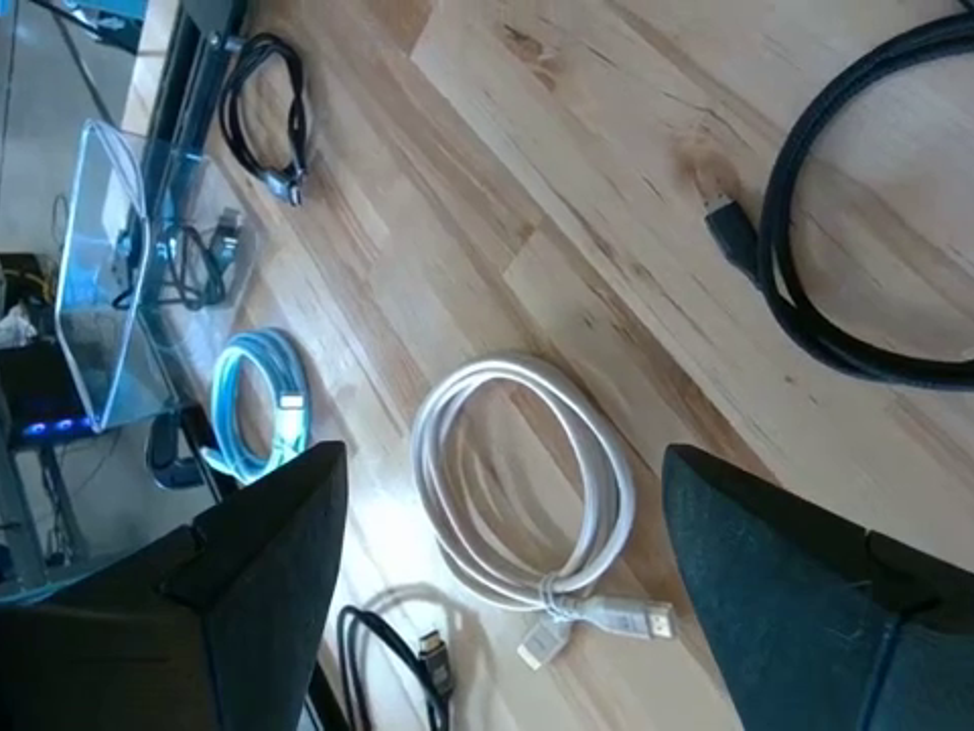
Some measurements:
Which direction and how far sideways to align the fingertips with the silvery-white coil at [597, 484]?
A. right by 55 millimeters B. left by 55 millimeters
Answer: A. right by 55 millimeters
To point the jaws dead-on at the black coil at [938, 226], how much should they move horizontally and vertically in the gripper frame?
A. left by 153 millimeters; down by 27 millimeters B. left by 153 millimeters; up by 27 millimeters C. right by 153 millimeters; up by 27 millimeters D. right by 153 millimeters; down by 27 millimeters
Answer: C. right by 153 millimeters; up by 27 millimeters
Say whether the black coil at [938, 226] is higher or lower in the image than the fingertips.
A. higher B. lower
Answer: A. higher
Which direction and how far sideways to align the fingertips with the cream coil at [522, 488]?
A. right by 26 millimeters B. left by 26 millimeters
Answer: A. right by 26 millimeters
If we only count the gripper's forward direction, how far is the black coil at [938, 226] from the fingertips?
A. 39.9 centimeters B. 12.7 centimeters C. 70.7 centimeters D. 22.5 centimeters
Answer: B. 12.7 centimeters
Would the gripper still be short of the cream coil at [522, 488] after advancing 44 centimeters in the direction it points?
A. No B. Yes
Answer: A. No
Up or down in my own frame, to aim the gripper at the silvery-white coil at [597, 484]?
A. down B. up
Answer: A. down
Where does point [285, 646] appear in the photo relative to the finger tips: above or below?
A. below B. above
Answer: A. below
